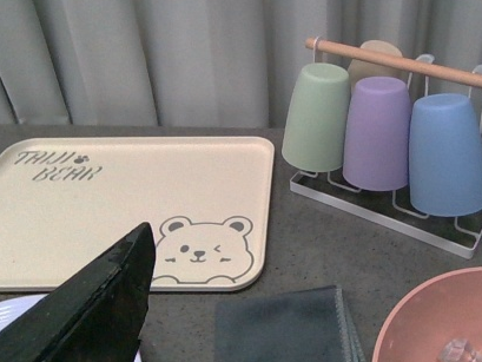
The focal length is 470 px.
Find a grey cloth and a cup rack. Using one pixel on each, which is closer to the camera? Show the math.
Grey cloth: at (288, 348), depth ≈ 39.2 cm
Cup rack: at (457, 235), depth ≈ 50.6 cm
Compare the depths: 39.2 < 50.6
Closer: grey cloth
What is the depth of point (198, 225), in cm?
53.5
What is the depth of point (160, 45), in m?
0.678
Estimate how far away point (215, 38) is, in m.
0.656
